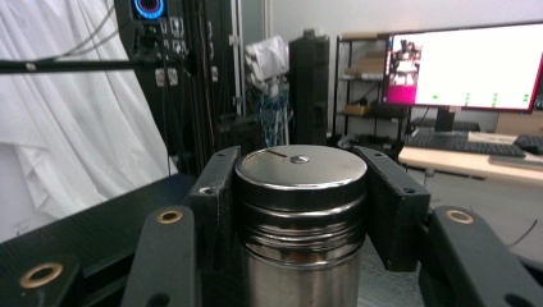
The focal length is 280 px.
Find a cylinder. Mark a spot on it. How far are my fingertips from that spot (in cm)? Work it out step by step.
Where the fingertips would meet: at (293, 168), depth ~ 11.2 cm
Cylinder: at (300, 182), depth ~ 7.7 cm
Ahead = object depth - fingertip depth = 7.7 - 11.2 = -3.5 cm
Right of the fingertips ~ -0.1 cm
Down from the fingertips ~ 0.2 cm
Straight-line distance = sqrt(ahead**2 + right**2 + down**2) = sqrt((-3.5)**2 + (-0.1)**2 + 0.2**2) = 3.5 cm
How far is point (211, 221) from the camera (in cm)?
7.2
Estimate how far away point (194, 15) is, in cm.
121.4
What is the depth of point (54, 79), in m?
1.440
